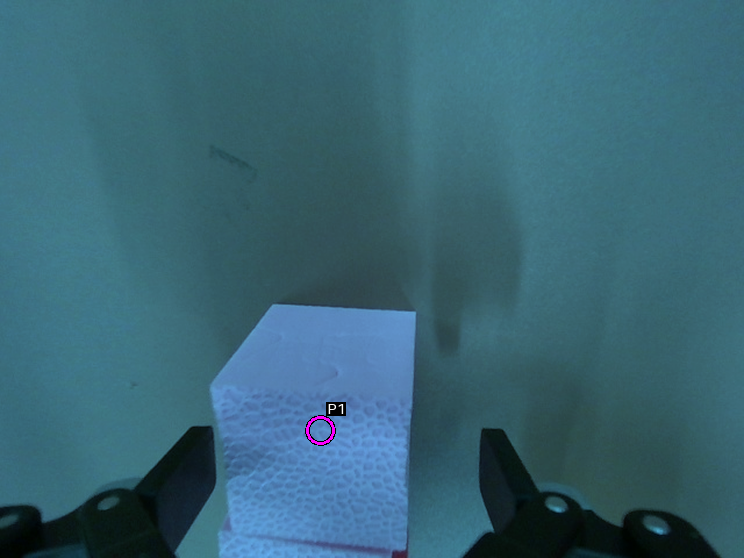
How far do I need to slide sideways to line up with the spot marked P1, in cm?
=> Best guess: 0.6 cm to the left.
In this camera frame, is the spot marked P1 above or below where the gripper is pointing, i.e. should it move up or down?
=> Go up to aim at the spot marked P1.
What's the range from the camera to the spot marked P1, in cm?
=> Depth: 13.3 cm.
